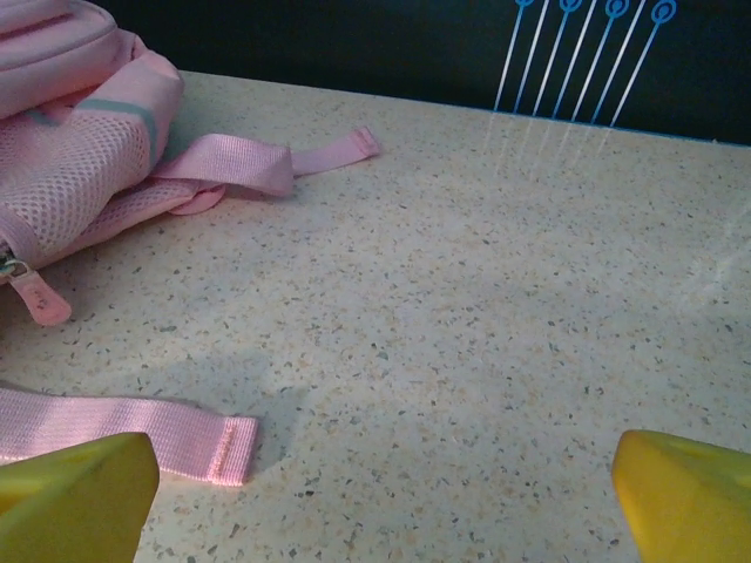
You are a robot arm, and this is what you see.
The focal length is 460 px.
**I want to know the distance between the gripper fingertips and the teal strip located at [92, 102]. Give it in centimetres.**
approx. 23.7 cm

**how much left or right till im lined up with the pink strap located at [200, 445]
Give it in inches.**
2.7 in left

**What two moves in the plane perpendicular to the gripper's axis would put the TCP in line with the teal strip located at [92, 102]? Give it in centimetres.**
14.6 cm left, then 5.4 cm up

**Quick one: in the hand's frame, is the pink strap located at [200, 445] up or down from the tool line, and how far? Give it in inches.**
2.4 in down

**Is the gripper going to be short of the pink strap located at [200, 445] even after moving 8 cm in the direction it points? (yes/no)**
no

